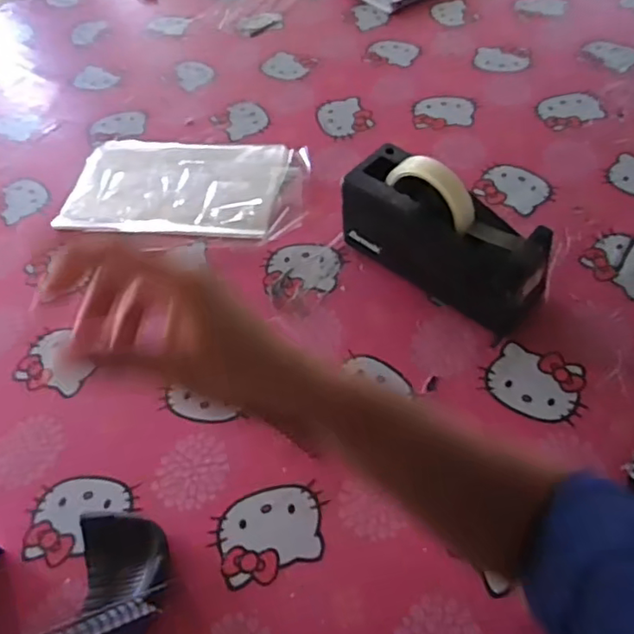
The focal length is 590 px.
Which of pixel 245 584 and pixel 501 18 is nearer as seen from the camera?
pixel 245 584

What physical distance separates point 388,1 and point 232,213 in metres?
0.523

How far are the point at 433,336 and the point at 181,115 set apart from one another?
1.613ft

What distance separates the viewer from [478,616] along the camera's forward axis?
425mm

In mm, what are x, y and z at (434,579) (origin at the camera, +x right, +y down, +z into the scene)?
(87, 195, 441)

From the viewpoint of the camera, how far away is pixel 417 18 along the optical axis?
93.7 cm

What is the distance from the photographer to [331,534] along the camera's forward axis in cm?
46.6

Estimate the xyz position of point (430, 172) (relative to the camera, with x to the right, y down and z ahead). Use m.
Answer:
(0.102, -0.131, 0.535)

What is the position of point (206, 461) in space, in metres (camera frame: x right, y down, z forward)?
(-0.096, 0.125, 0.512)

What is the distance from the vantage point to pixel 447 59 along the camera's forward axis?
0.864 metres

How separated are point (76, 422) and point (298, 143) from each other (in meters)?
0.435

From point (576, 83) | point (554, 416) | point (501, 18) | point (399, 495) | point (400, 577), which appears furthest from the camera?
point (501, 18)

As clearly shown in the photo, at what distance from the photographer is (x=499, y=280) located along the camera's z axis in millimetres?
519

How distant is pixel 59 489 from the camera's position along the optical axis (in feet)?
1.655

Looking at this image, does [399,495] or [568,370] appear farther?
[568,370]

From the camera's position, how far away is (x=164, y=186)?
725 mm

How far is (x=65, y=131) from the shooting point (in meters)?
0.818

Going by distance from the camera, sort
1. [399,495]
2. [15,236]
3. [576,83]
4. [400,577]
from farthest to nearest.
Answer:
[576,83] > [15,236] > [400,577] > [399,495]

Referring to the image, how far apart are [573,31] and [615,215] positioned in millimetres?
397

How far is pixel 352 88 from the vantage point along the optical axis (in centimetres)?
82.9

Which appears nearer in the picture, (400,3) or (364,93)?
(364,93)

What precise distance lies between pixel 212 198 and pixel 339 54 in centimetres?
35.2

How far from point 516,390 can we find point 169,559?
0.325 metres
